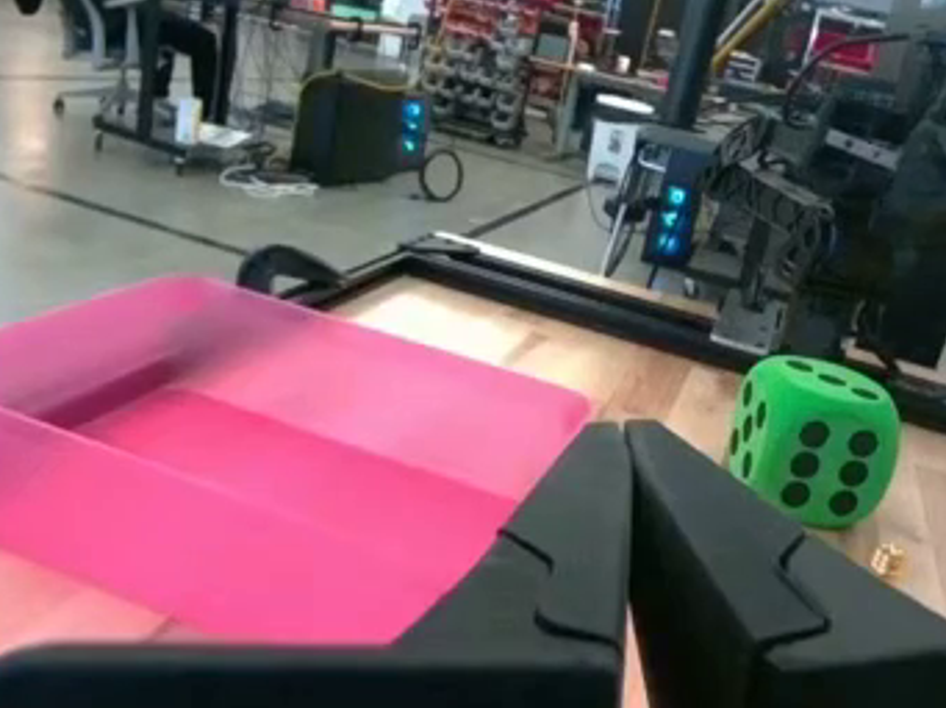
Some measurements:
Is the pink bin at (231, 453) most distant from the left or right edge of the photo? right
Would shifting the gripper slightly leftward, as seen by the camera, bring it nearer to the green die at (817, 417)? no
